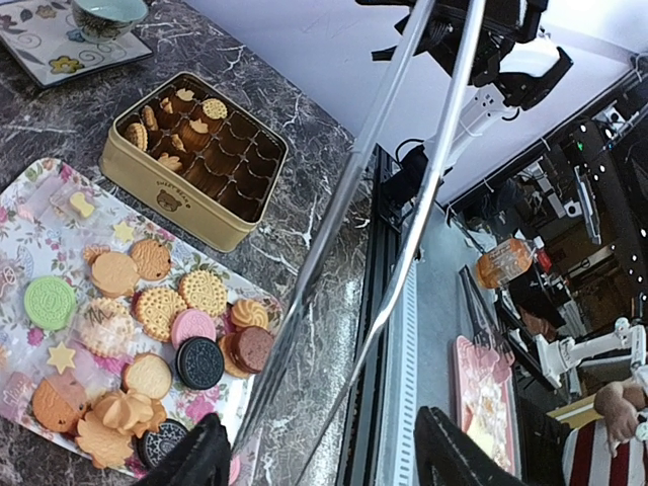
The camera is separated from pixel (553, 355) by 88 cm.
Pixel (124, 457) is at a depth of 18 cm.
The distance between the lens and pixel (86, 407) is 19 cm.
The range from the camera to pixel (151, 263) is 29 cm.
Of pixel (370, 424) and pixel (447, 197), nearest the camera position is pixel (370, 424).
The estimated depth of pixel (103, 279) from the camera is 24 cm.
